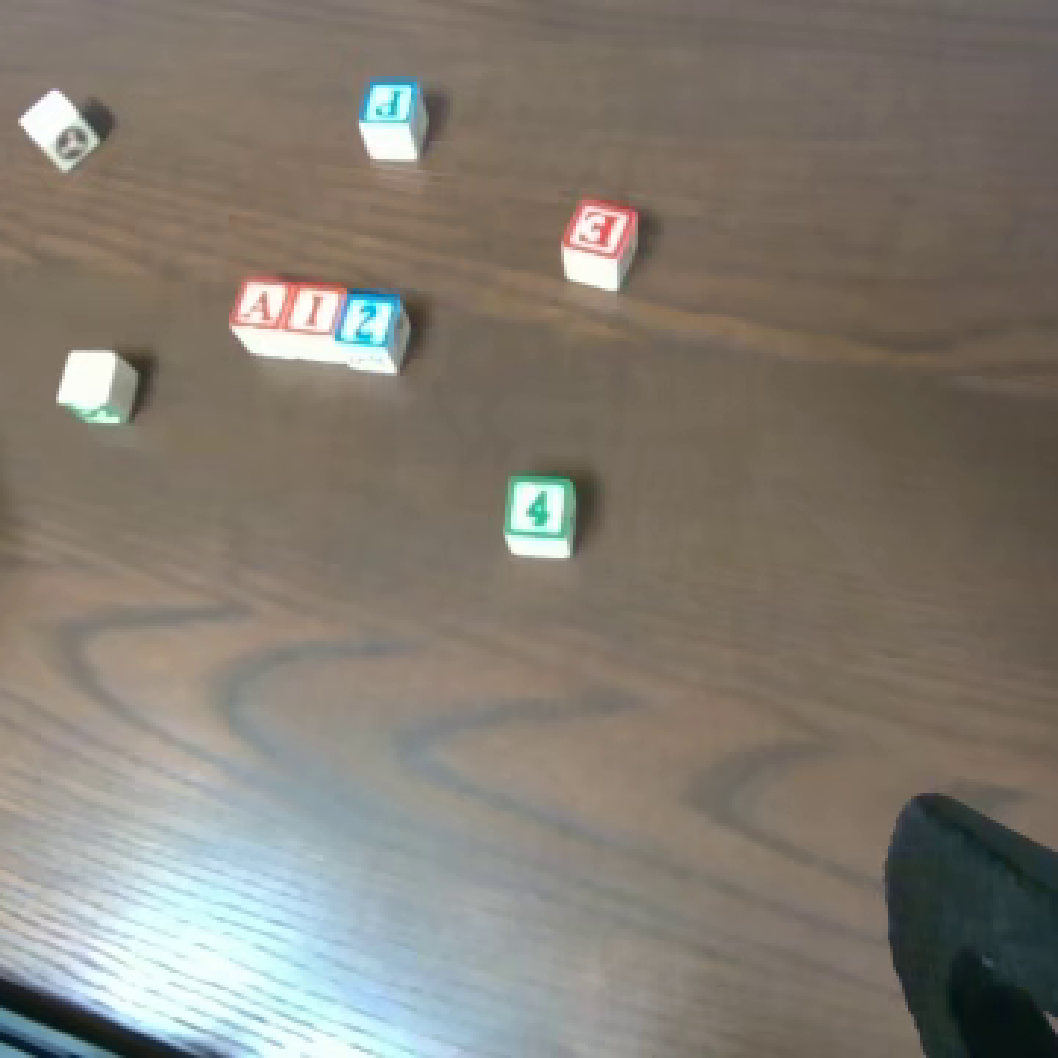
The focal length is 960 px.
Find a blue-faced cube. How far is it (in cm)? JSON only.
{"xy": [374, 324], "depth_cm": 49.0}
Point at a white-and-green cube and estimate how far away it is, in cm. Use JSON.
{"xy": [539, 527], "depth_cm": 43.8}
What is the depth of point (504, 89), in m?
0.558
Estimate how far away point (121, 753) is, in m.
0.481
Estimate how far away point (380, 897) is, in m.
0.432
